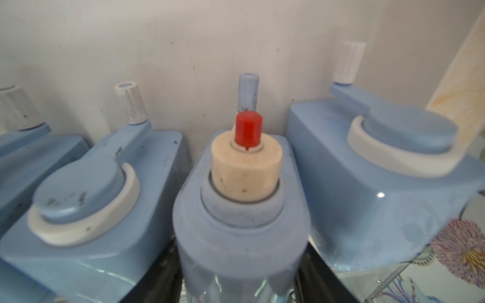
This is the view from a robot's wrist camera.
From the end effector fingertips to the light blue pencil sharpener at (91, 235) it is 66 mm.
